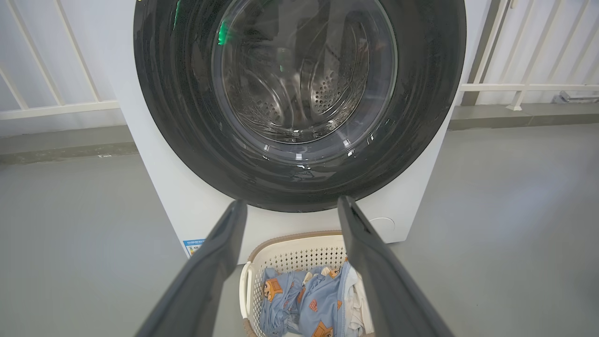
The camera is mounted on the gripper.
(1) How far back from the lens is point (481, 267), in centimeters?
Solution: ~57 cm
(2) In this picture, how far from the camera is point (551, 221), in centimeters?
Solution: ~69 cm
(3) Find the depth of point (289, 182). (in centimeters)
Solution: ~42 cm
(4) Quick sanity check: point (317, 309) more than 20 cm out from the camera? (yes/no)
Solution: Yes
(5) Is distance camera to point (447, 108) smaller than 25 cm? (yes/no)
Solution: No
